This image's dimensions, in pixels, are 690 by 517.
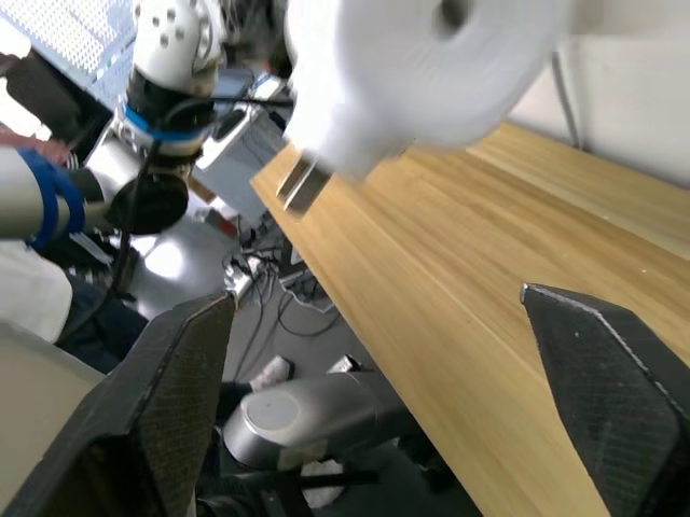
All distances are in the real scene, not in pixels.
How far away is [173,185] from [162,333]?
11.73 inches

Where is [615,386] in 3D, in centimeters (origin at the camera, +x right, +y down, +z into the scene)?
(4.4, 2.1, 6.9)

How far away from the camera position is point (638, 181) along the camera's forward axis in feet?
1.233

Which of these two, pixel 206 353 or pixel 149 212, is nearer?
pixel 206 353

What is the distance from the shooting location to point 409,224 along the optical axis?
1.618 ft

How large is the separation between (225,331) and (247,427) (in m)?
0.397

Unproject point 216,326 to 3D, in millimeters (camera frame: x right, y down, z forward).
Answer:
(-28, 14, 90)

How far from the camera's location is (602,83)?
0.338 metres

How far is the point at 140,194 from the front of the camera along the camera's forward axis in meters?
0.327

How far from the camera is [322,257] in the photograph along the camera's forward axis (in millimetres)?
538

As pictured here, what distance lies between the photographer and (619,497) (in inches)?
2.67

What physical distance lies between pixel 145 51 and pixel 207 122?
0.213ft

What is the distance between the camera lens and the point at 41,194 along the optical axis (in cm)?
29.0

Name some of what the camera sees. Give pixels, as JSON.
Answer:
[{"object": "prong", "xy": [303, 182]}, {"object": "heater", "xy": [422, 65]}]

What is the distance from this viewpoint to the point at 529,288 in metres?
0.098

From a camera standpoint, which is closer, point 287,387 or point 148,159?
point 148,159

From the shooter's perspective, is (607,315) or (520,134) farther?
(520,134)

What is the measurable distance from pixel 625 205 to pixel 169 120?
15.15 inches
